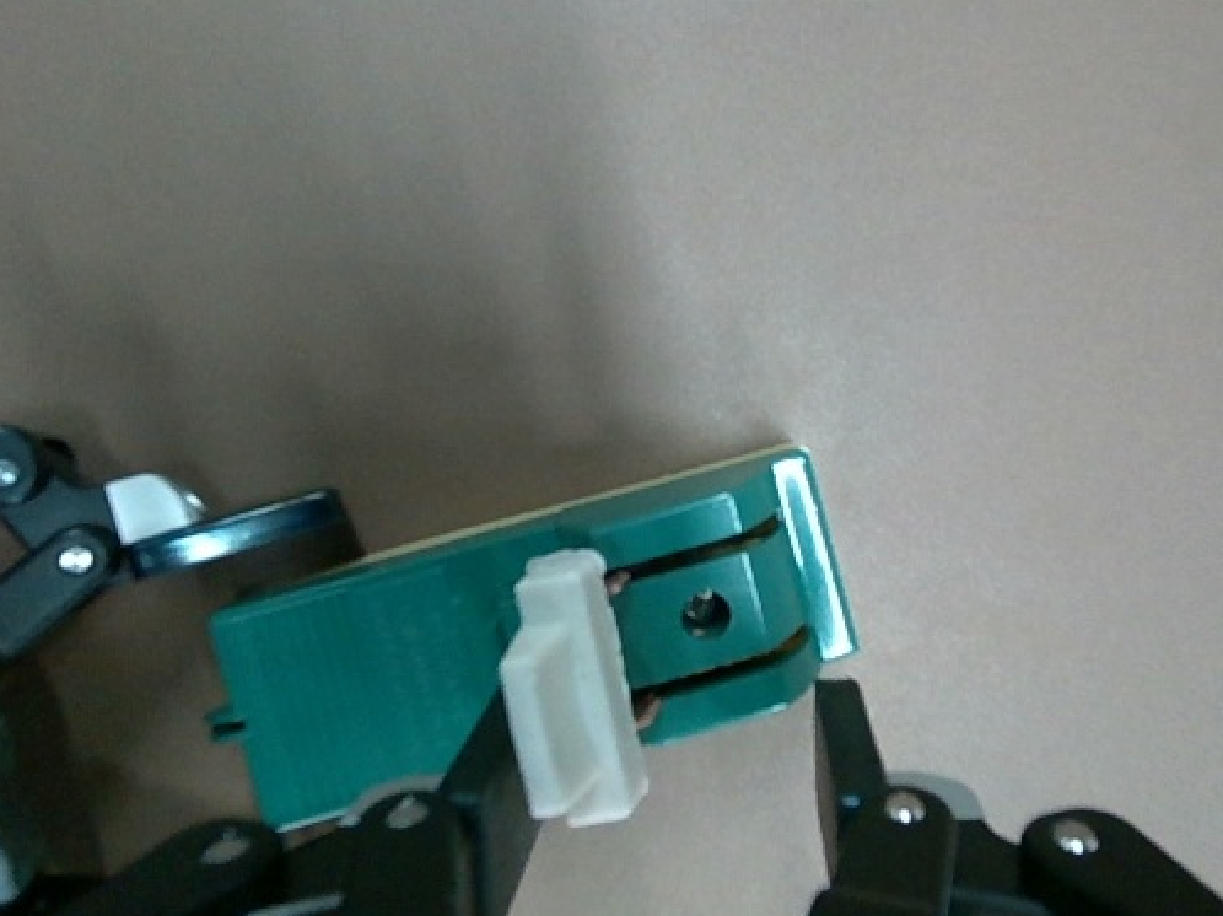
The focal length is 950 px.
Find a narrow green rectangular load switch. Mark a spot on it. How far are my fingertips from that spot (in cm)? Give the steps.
Where the fingertips would meet: at (675, 749), depth: about 16.4 cm
Narrow green rectangular load switch: at (357, 669), depth: about 17.8 cm
Forward = object depth - fingertip depth = 17.8 - 16.4 = 1.4 cm
Right of the fingertips: about -6.1 cm
Down from the fingertips: about -1.0 cm
Distance = sqrt(forward^2 + right^2 + down^2) = sqrt(1.4^2 + (-6.1)^2 + (-1.0)^2) = 6.3 cm
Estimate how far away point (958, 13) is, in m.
0.220
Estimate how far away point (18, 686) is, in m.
0.199
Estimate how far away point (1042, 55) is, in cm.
22.2
